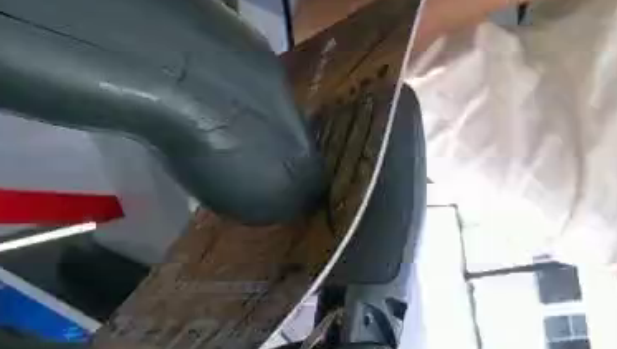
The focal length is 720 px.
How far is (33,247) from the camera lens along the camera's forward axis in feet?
3.54

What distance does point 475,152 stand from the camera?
2.011 ft

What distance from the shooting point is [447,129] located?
1.996 feet

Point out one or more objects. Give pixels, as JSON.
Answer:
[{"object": "brown card", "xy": [243, 275]}]

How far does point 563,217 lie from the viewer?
0.63 m

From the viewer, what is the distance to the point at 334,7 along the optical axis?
58.4 cm
